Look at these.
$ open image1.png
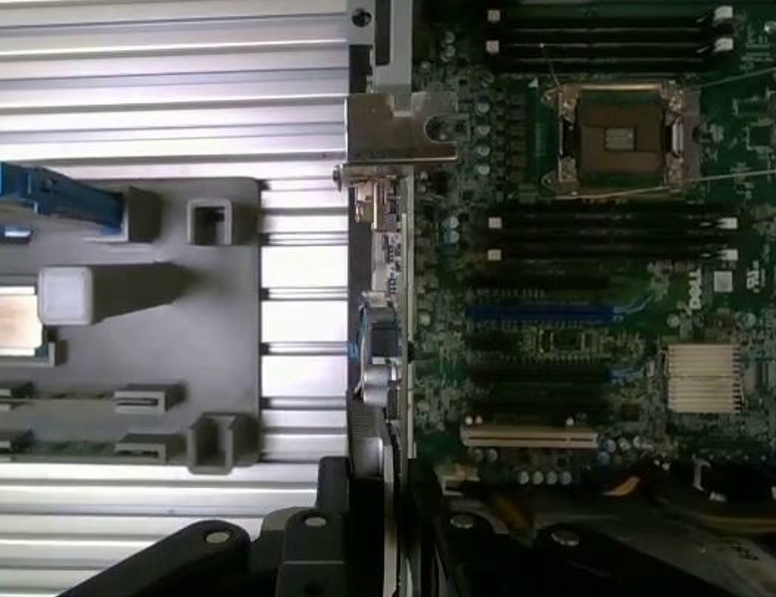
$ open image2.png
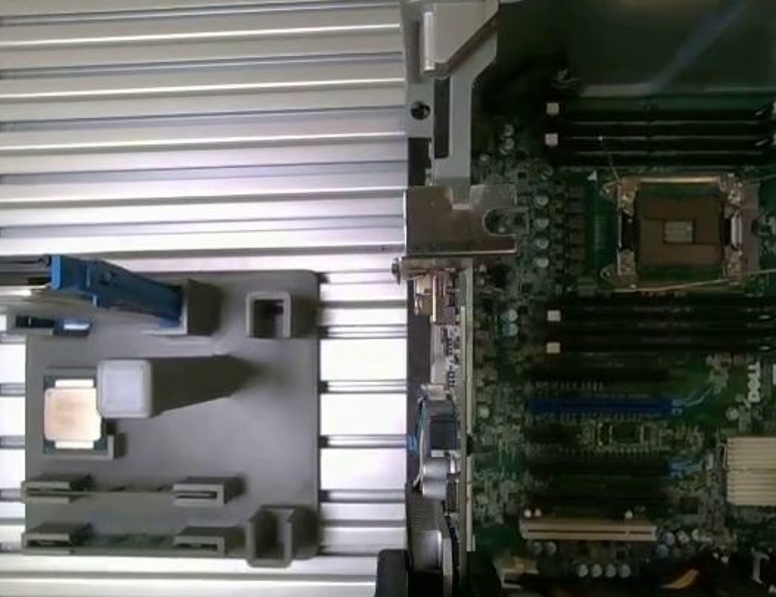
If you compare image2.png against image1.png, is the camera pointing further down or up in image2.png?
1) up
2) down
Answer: 1
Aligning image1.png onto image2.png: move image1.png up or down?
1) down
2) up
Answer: 1
